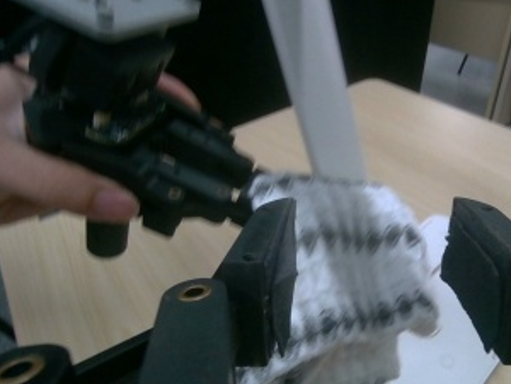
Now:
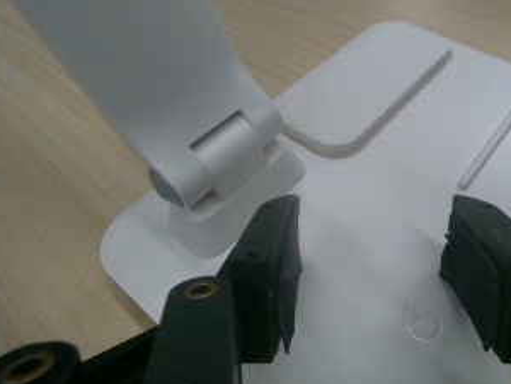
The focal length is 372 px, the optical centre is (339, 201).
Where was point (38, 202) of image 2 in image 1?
hidden
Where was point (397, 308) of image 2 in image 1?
[436, 353]
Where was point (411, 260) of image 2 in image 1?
[443, 335]
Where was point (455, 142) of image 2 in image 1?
hidden
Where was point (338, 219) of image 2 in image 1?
hidden
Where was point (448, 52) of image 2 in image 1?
hidden
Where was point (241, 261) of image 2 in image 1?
on the gripper
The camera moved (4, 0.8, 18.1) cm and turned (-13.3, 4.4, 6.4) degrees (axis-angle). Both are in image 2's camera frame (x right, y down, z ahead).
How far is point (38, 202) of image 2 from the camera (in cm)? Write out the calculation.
Match in image 1: hidden, so can't triangulate
Estimated depth ≈ 14.9 cm
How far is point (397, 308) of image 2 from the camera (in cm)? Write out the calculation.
Match in image 1: (436, 353)
Lens distortion: small
Corrected for the turn = (436, 353) rotated by (13.3, -4.4, -6.4) degrees = (412, 249)
Disparity in y = 249 - 308 = -59 px
Pixels from centre = 249 - 201 = 48 px
Depth = (focal length × move down - pixels from centre × move ahead) / disparity = (372 × 0.8 - 48 × 18.1) / (-59) = (297.6 - 868.8) / (-59) = -571.2 / (-59) = 9.7 cm
